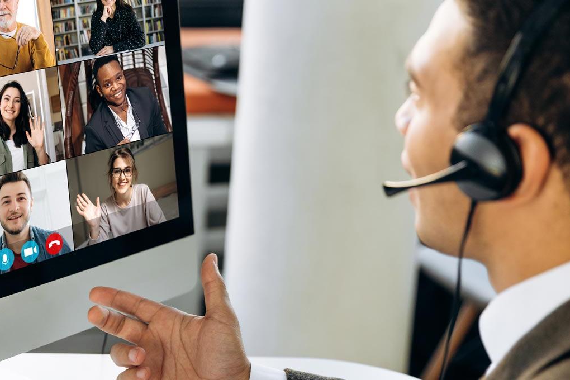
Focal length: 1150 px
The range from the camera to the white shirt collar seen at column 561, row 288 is 94.9 cm.
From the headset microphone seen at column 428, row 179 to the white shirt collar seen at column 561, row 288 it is 14.1 cm.
